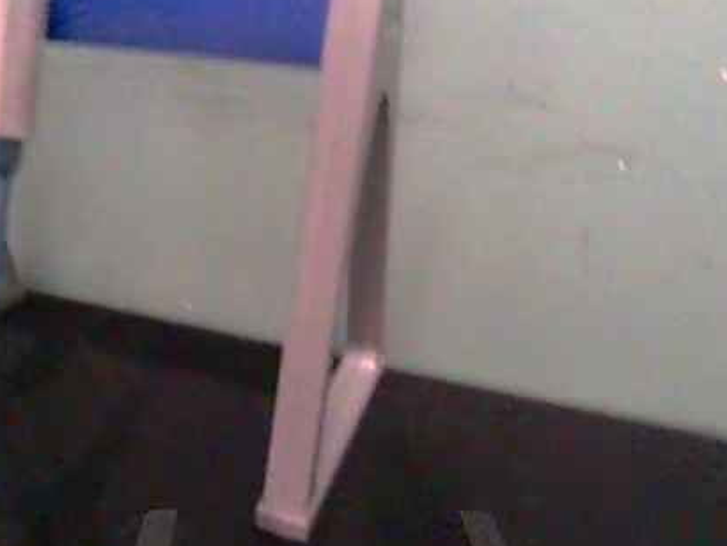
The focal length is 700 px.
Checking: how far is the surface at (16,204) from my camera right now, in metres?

0.503 metres

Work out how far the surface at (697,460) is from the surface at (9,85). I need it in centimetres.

41.2 centimetres

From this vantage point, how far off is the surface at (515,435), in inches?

16.4 inches

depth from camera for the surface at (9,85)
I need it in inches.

11.7 inches

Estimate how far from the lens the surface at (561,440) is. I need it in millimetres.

417 millimetres

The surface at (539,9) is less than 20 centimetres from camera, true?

No

